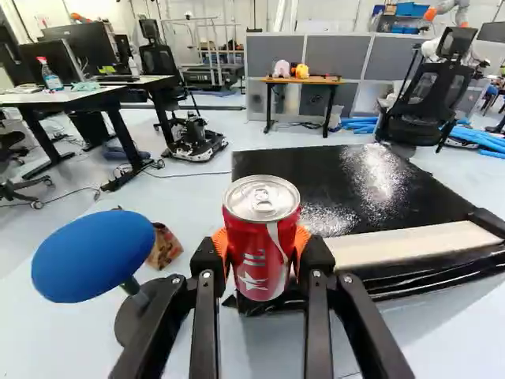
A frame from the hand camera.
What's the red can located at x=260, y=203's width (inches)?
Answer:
Just about 1.9 inches.
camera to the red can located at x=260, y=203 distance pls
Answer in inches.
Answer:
The depth is 5.3 inches.
